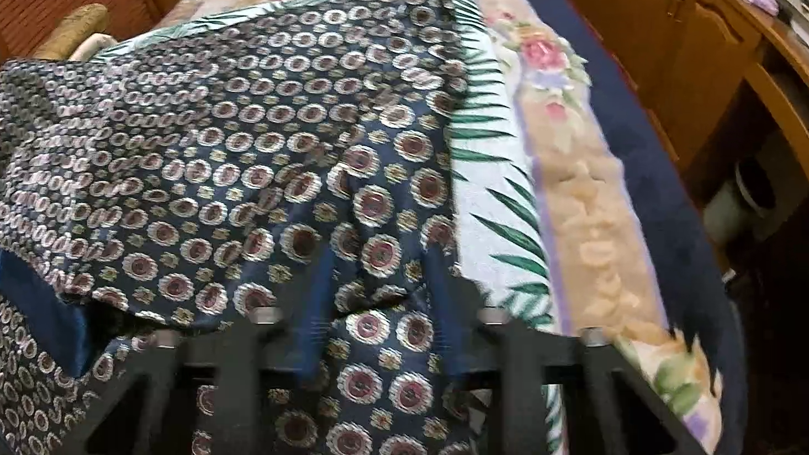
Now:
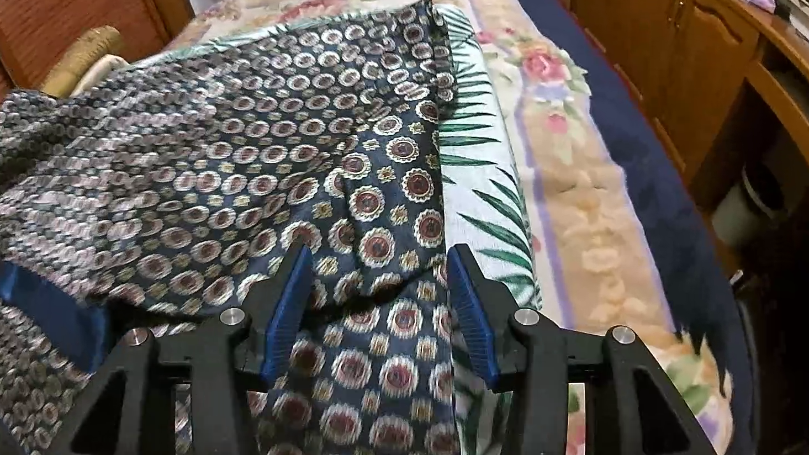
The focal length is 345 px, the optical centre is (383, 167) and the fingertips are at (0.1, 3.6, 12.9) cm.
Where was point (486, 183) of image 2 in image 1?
[501, 182]
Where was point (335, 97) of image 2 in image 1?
[337, 81]
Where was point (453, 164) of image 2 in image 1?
[465, 160]
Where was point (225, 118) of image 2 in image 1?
[217, 101]
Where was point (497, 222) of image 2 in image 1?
[512, 225]
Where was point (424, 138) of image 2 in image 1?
[436, 133]
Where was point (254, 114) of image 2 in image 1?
[249, 96]
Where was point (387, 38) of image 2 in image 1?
[394, 20]
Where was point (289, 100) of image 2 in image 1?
[287, 82]
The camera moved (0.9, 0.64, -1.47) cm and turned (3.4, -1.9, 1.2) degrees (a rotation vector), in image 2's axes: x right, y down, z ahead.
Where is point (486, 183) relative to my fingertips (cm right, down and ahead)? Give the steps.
Same point in image 1: (501, 182)
Lens distortion: small
With the camera's turn undone = (501, 182) rotated by (-3.4, 1.9, -1.2) degrees = (515, 200)
Shift in x = 515 - 486 = 29 px
Pixels from centre = 515 - 383 = 132 px
Depth = (focal length * move right - pixels from centre * move ahead) / shift = (345 * 0.9 - 132 * (-1.47)) / 29 = (310.5 - (-194.04)) / 29 = 504.54 / 29 = 17.4 cm
Right of the camera ≈ 5.4 cm
Down from the camera ≈ 0.8 cm
Offset = (right, down, depth) - fingertips = (5.4, 0.8, 17.4) - (0.1, 3.6, 12.9) = (5.3, -2.8, 4.5) cm
Would closing now pinch that exact spot? no
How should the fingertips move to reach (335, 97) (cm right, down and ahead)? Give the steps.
Same point in image 1: (337, 81)
Lens distortion: too large to triangulate
Estimated depth ≈ 23.3 cm
Right of the camera = (x - centre x) * depth / focal length = (335 - 383) * 23.3 / 345 = -3.2 cm
Down from the camera = (y - centre y) * depth / focal length = (97 - 167) * 23.3 / 345 = -4.7 cm
Offset = (right, down, depth) - fingertips = (-3.2, -4.7, 23.3) - (0.1, 3.6, 12.9) = (-3.3, -8.3, 10.4) cm
Would closing now pinch that exact spot? no
